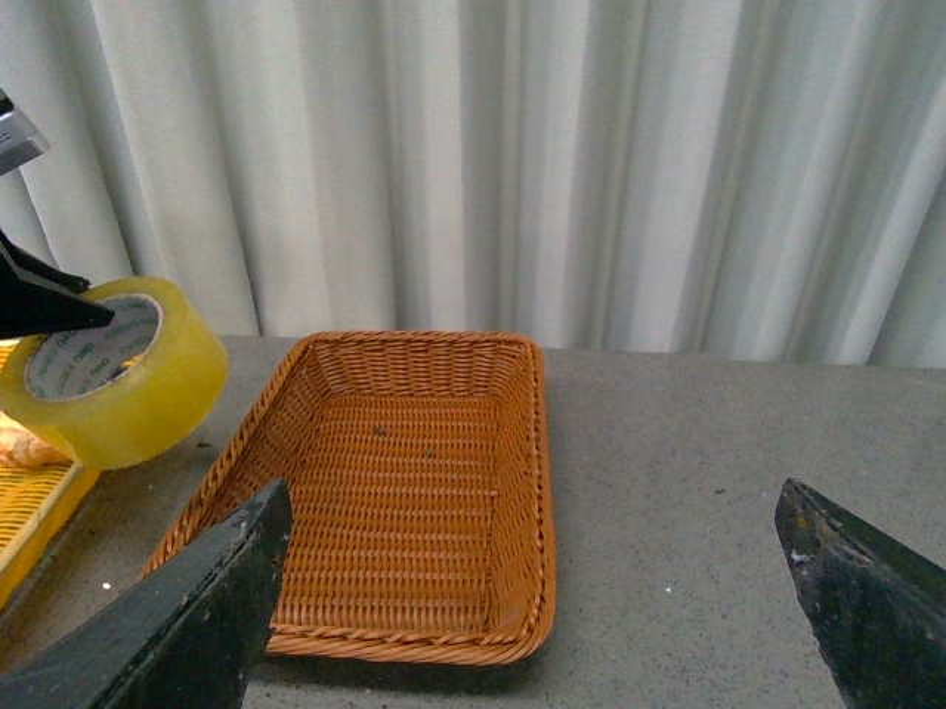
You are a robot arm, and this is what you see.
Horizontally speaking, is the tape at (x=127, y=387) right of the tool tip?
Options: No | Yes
No

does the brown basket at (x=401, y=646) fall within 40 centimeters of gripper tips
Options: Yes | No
Yes

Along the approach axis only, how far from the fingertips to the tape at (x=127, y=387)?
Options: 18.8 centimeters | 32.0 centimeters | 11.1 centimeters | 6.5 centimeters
18.8 centimeters

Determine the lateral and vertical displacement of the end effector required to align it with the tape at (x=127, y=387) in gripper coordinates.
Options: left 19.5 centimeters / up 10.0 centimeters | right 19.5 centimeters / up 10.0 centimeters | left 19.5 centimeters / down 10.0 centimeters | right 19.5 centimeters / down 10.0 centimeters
left 19.5 centimeters / down 10.0 centimeters

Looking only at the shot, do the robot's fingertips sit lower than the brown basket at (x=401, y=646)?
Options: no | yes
no

